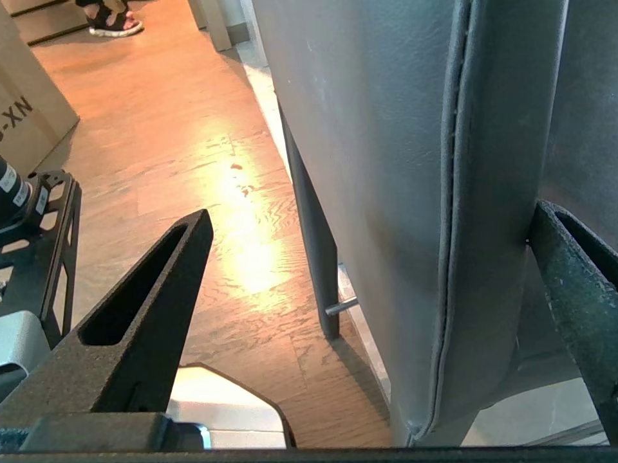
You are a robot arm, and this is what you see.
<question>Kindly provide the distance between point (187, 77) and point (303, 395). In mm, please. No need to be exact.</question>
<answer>1372 millimeters</answer>
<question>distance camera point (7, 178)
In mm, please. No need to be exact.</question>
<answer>445 millimeters</answer>
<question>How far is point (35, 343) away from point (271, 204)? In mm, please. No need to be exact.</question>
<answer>752 millimeters</answer>
